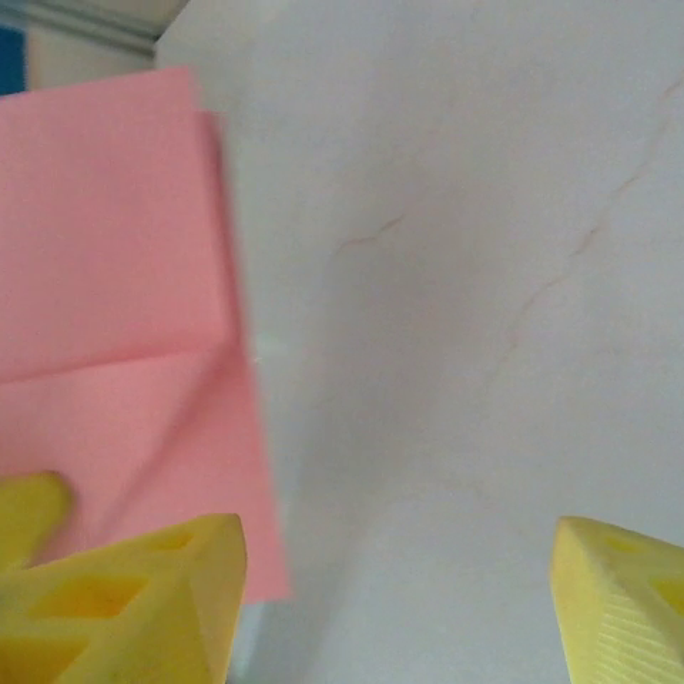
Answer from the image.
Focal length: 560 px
Which way is the pink paper at column 110, row 378, left or right of the gripper jaws?
(1) right (2) left
Answer: 2
Along the approach vector, what's the offset from the TCP to the pink paper at column 110, row 378?
(1) 24mm (2) 60mm (3) 38mm (4) 96mm
Answer: 4
